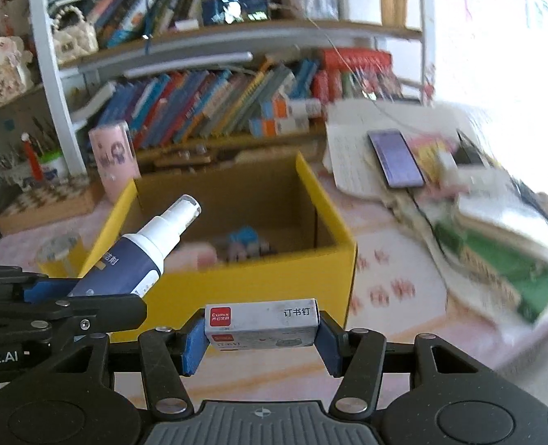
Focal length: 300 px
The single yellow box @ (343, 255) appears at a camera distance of 24.0 cm.
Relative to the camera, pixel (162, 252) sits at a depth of 16.7 cm.
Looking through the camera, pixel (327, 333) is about 11.3 cm away.
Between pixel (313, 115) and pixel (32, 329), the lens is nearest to pixel (32, 329).
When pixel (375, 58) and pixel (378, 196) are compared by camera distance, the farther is pixel (375, 58).
